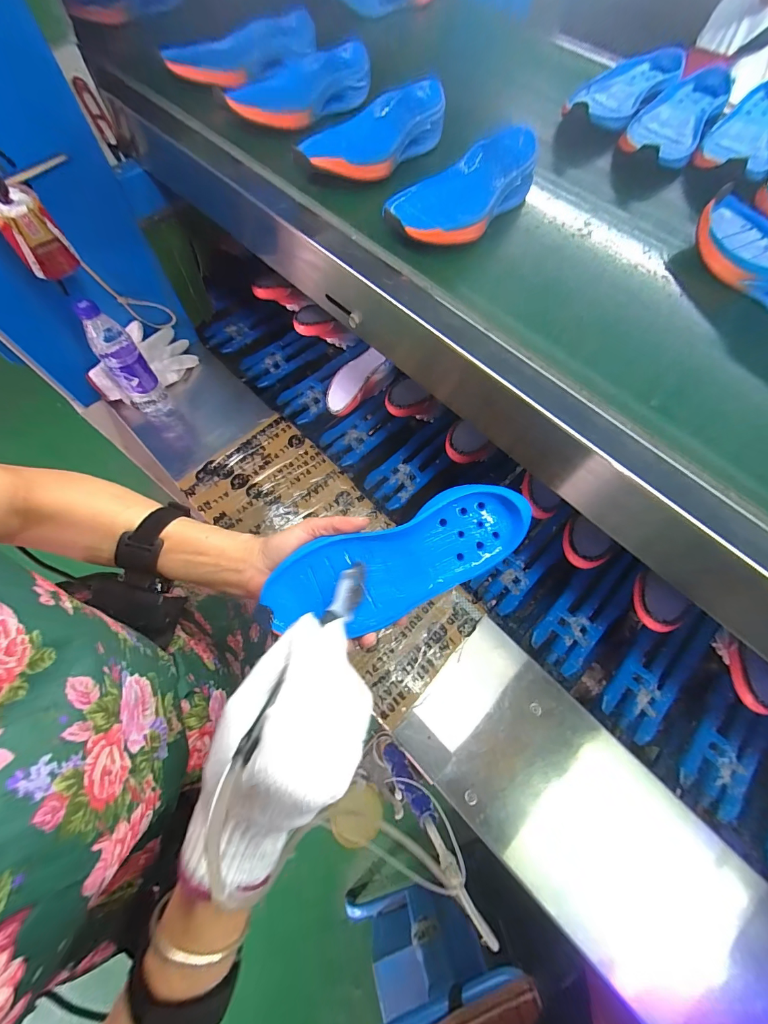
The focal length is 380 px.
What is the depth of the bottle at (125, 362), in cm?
67.5
